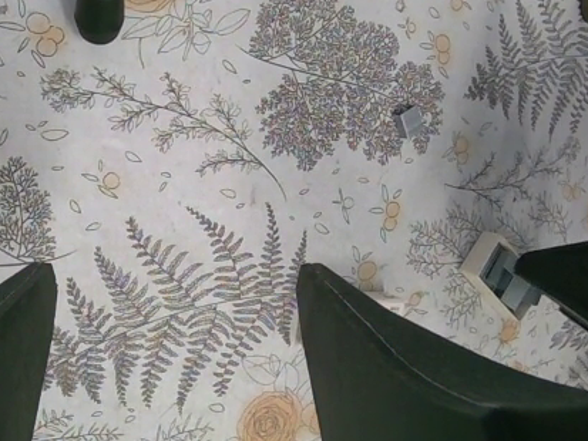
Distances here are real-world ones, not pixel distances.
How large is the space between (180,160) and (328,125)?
84 mm

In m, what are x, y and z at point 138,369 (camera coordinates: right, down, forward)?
(-0.073, 0.070, 0.283)

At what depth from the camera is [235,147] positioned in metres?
0.291

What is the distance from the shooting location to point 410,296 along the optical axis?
0.375 meters

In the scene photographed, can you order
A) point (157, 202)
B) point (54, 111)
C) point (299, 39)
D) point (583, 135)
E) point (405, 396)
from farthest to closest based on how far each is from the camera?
point (583, 135)
point (299, 39)
point (157, 202)
point (54, 111)
point (405, 396)

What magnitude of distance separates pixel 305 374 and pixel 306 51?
0.170 meters

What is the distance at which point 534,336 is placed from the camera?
0.446 metres

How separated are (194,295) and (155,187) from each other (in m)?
0.057

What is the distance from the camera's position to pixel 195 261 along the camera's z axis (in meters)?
0.289

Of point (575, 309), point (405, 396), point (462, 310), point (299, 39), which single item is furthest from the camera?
point (462, 310)

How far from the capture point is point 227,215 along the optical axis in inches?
11.60

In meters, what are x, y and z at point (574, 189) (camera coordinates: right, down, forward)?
(0.183, -0.021, 0.443)

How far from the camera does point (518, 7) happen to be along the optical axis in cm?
38.3

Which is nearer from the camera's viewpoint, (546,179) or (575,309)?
(575,309)

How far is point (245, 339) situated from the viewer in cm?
31.4

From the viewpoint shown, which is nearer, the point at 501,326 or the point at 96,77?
the point at 96,77

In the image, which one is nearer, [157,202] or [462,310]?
[157,202]

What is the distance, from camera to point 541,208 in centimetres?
42.7

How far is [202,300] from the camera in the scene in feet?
0.969

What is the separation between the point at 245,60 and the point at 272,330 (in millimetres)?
138

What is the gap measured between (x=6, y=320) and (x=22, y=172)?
15.4cm

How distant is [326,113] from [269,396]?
0.494ft

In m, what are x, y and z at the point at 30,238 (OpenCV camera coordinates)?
(-0.110, 0.008, 0.243)
